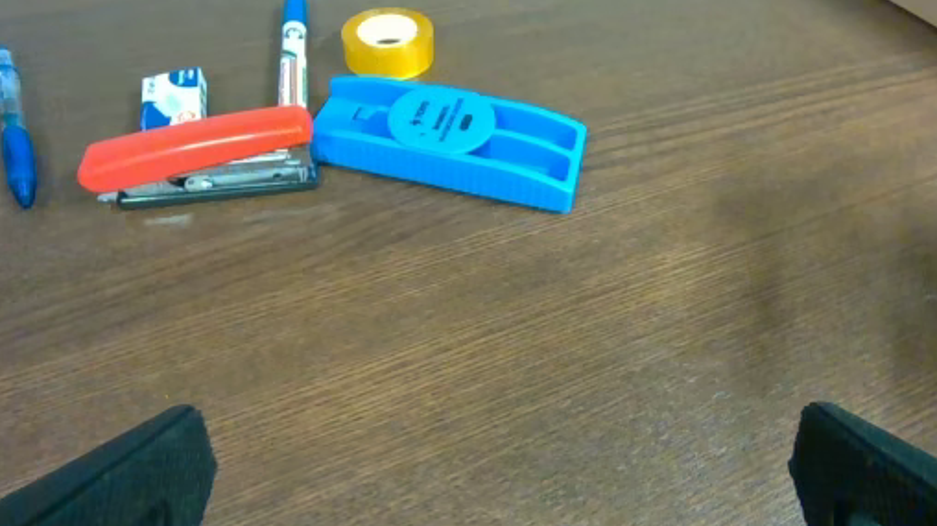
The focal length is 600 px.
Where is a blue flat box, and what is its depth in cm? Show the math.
Position in the image: (450, 143)
Endpoints: (320, 111), (580, 166)
Size in pixels = √((580 − 320)² + (166 − 111)²) = 266 px
True size ≈ 13.3 cm
Distance = focal length × true size / size in pixels = 600 × 13.3 / 266 = 30.0 cm
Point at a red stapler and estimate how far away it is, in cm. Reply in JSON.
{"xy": [196, 154], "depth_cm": 26.9}
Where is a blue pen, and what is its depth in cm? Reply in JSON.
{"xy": [11, 130], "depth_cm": 30.0}
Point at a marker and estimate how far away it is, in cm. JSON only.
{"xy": [294, 47], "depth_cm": 35.4}
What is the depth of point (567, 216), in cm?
30.2
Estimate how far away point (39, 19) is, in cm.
38.5
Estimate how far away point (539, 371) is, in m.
0.245
